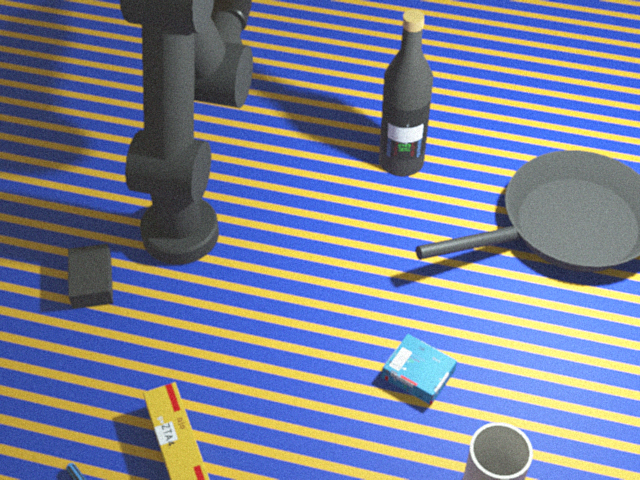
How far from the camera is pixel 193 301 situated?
1.53 m

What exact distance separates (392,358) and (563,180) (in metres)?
0.47

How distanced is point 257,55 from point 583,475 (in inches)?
37.78

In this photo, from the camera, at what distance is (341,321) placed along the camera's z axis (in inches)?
59.30

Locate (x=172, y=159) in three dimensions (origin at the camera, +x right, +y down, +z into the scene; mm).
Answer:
(-208, -113, 1441)

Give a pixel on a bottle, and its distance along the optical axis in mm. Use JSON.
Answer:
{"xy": [406, 103], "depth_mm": 1561}

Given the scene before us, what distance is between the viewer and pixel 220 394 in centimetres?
142.9

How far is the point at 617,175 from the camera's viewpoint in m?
1.65

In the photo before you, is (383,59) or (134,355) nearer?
(134,355)

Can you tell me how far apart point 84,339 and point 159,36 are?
456 millimetres

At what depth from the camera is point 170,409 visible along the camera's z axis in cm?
137.1

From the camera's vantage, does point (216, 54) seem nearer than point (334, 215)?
Yes

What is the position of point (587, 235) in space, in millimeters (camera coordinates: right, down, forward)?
(419, -7, 1602)

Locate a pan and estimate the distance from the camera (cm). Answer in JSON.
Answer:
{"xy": [566, 212], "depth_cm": 163.3}

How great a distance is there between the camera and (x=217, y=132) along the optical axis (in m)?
1.76

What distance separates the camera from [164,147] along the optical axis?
56.36 inches

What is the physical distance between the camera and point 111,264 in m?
1.57

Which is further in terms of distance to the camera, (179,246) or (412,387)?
(179,246)

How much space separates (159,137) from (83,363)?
0.34 meters
